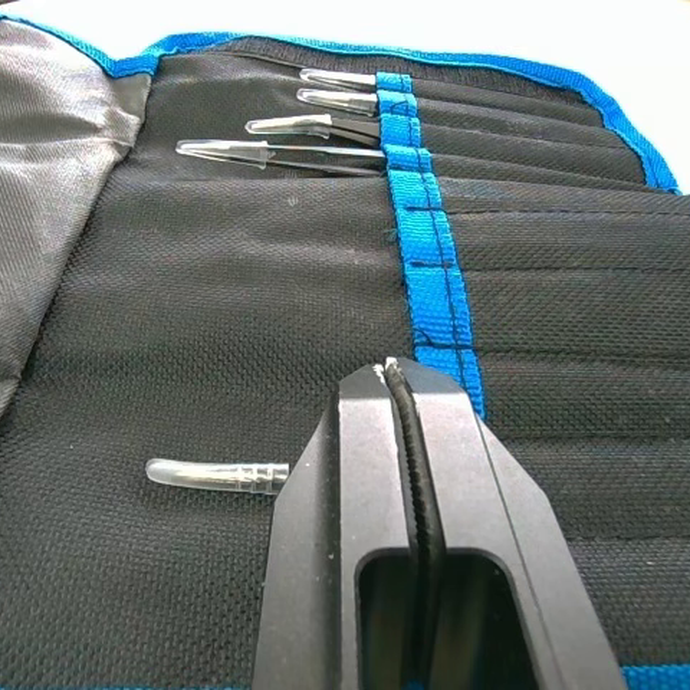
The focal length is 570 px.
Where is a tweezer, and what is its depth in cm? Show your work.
Location: (318, 125)
Endpoints: (255, 120), (378, 134)
Apparent size = √((378 - 255)² + (134 - 120)²) = 124 px
Actual size ≈ 3.9 cm
Depth = focal length · actual size / apparent size = 570 · 3.9 / 124 = 17.9 cm
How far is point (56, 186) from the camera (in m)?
0.14
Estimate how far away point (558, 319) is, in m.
0.13
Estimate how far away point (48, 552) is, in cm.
9.3
